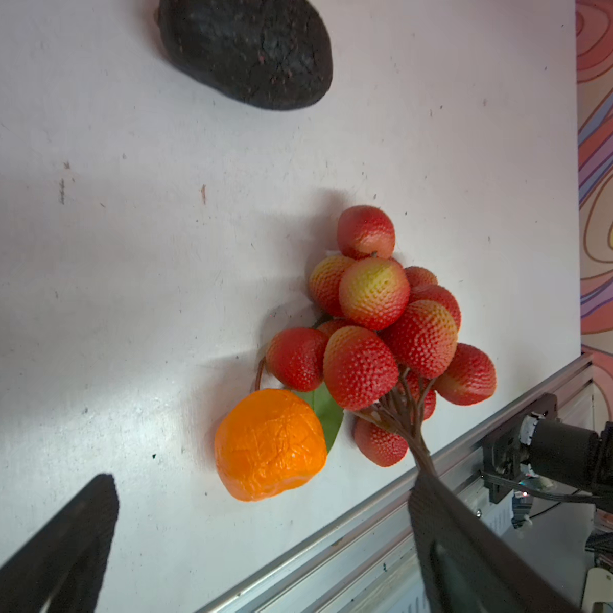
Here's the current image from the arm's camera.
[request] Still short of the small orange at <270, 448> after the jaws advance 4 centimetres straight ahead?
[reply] Yes.
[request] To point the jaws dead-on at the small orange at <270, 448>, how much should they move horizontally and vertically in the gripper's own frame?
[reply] Right: 0.7 centimetres, then down: 4.0 centimetres.
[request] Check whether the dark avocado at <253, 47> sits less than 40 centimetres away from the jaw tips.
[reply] Yes.
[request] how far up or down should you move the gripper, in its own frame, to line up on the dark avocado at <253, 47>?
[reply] Up: 11.5 centimetres.
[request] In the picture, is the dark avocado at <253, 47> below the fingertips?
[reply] No.
